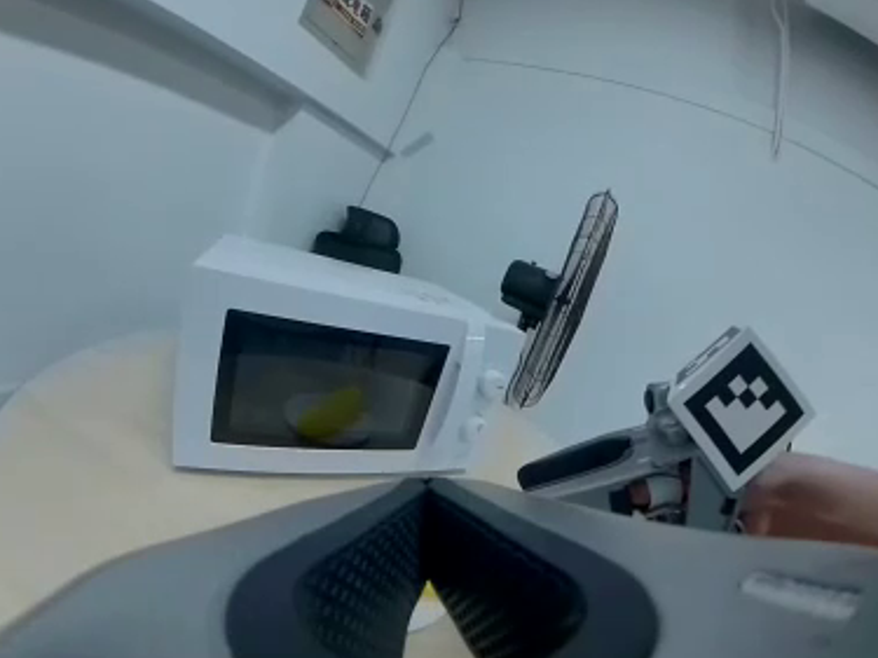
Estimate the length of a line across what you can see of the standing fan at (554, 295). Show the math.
True size ≈ 30.1 cm
Endpoints: (504, 277), (585, 307)
Size in the image = √((585 − 504)² + (307 − 277)²) = 86 px
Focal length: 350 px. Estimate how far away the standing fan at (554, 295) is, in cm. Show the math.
Distance from the camera = focal length × true size / size in the image = 350 × 30.1 / 86 = 122.5 cm
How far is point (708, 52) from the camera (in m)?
1.201
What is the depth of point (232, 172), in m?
1.140
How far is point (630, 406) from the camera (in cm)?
147.7
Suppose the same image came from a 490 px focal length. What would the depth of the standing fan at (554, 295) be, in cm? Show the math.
Distance from the camera = focal length × true size / size in the image = 490 × 30.1 / 86 = 171.5 cm
